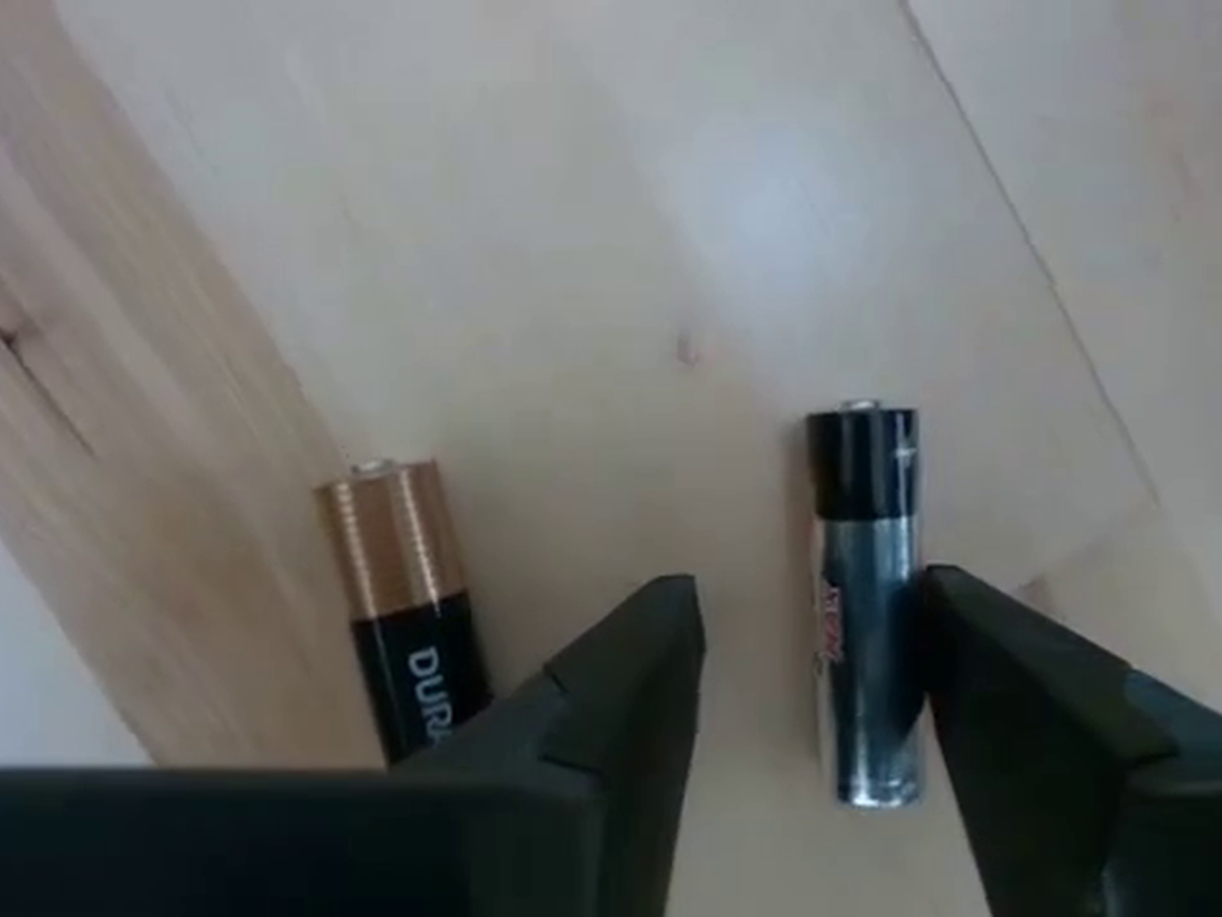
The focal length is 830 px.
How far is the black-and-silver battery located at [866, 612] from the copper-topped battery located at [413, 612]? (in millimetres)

That's roughly 50 mm.

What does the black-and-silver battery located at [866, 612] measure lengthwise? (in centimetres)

Looks like 4.7 cm.

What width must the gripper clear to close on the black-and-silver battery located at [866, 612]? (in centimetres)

Somewhere near 1.1 cm.

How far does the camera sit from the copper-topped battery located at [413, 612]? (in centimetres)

8.8 cm, roughly.

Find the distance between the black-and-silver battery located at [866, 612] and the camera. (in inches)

About 3.7 in from the camera.

